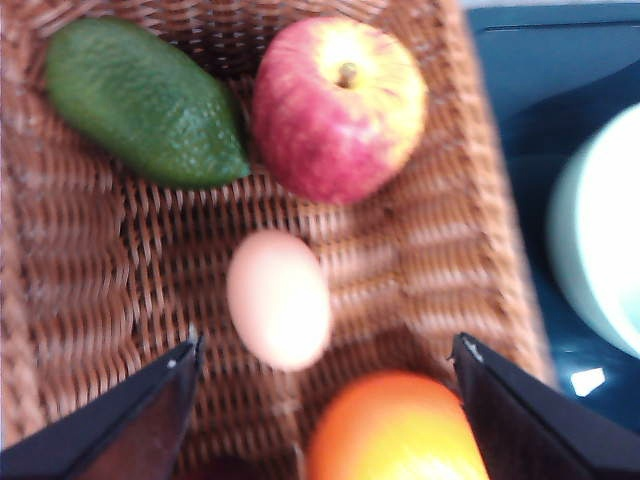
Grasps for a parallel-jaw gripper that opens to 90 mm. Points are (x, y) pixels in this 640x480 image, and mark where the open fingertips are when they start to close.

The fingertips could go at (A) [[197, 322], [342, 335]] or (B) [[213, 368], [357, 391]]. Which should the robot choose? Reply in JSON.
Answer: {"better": "A", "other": "slips"}

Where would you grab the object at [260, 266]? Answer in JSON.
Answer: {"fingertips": [[202, 305], [341, 290]]}

